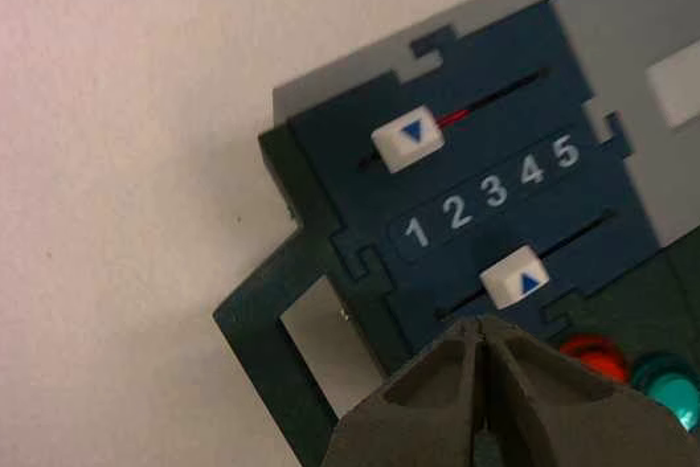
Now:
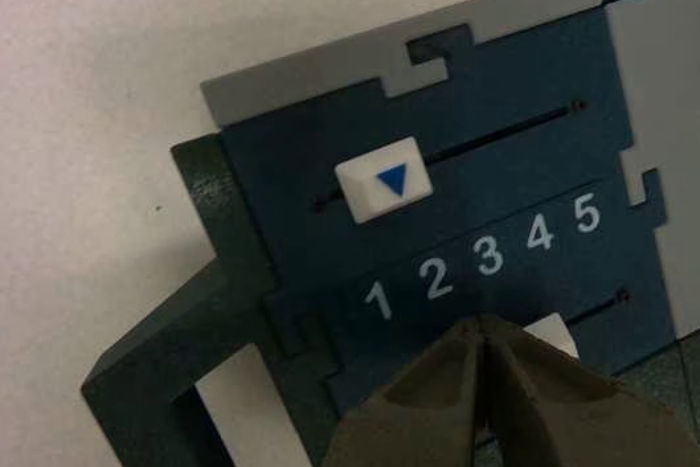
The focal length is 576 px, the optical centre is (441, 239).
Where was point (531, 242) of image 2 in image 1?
[525, 178]
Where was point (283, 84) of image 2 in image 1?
[328, 82]
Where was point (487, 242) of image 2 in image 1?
[492, 181]
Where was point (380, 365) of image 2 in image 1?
[424, 283]
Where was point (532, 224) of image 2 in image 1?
[523, 163]
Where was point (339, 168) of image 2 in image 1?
[374, 134]
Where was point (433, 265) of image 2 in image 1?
[453, 201]
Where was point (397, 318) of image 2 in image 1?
[432, 245]
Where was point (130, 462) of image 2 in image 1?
[251, 369]
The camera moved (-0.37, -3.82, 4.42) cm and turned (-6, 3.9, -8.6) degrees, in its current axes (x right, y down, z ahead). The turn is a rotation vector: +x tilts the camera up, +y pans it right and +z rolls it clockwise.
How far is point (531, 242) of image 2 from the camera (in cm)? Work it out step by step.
Same point in image 1: (525, 178)
Lens distortion: small
With the camera's turn undone = (525, 178) rotated by (6, -3.9, 8.6) degrees = (499, 128)
Disparity in y = 128 − 242 = -114 px
Pixels from centre = 128 − 239 = -111 px
Depth = (focal length × move down − pixels from centre × move ahead) ÷ disparity = (576 × (-3.82) − (-111) × 4.42) ÷ (-114) = (-2200.32 − (-490.62)) ÷ (-114) = -1709.7 ÷ (-114) = 15.0 cm
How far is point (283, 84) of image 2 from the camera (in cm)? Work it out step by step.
Same point in image 1: (328, 82)
Lens distortion: small
With the camera's turn undone = (328, 82) rotated by (6, -3.9, 8.6) degrees = (313, -7)
Disparity in y = -7 − 84 = -91 px
Pixels from centre = -7 − 239 = -246 px
Depth = (focal length × move down − pixels from centre × move ahead) ÷ disparity = (576 × (-3.82) − (-246) × 4.42) ÷ (-91) = (-2200.32 − (-1087.32)) ÷ (-91) = -1113 ÷ (-91) = 12.2 cm
